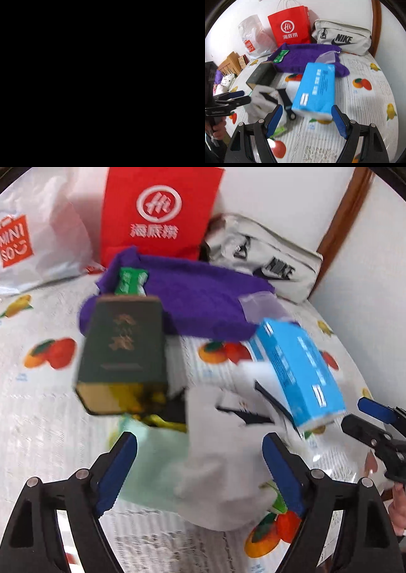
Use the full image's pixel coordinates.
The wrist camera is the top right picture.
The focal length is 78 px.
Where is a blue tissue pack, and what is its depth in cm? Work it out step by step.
Location: (315, 90)
Edge pixels: (298, 88), (335, 92)
Span in pixels = √((335 − 298)² + (92 − 88)²) = 37 px
Real span ≈ 8.5 cm
Depth = focal length × real span / span in pixels = 78 × 8.5 / 37 = 17.9 cm
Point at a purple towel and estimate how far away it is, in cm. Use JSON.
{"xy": [305, 57], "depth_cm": 35.8}
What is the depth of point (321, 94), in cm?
16.0
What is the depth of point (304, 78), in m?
0.202
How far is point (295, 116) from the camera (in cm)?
17.5
